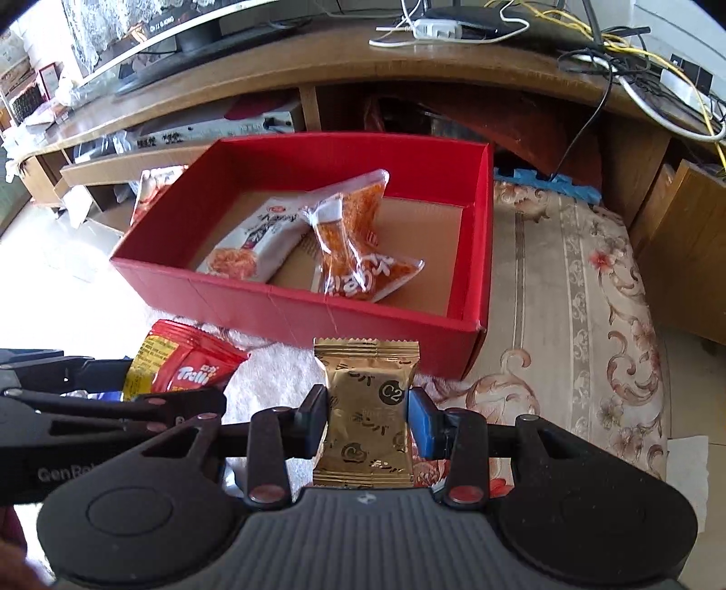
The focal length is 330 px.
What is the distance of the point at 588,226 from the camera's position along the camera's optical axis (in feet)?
0.856

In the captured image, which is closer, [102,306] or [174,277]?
[174,277]

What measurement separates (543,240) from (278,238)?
0.752 ft

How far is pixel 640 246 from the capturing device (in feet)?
0.951

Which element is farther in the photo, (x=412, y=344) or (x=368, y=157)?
(x=368, y=157)

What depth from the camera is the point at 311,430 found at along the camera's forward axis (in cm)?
9.9

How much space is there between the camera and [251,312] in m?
0.206

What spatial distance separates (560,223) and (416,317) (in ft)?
0.692

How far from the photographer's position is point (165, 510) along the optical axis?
0.044 meters

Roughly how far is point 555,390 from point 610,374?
5.0 centimetres

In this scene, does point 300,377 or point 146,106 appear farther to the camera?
point 146,106

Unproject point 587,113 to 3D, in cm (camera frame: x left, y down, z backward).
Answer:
(-33.3, -30.3, -35.9)

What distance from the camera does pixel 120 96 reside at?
1.455 feet

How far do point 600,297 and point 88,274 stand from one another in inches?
44.23

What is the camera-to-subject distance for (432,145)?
259 millimetres

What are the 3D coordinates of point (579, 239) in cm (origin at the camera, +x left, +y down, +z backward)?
(-19.4, -6.8, -25.8)

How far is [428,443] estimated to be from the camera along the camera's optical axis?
9.6 cm

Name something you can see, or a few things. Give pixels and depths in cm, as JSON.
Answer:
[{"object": "gold snack packet", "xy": [368, 409], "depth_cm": 13.6}, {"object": "patterned rug", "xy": [567, 282], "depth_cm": 24.0}, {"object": "red box", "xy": [318, 313], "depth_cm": 18.3}, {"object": "Trolli packet", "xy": [182, 363], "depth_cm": 15.6}, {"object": "low wooden TV stand", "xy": [409, 59], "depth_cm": 23.5}]
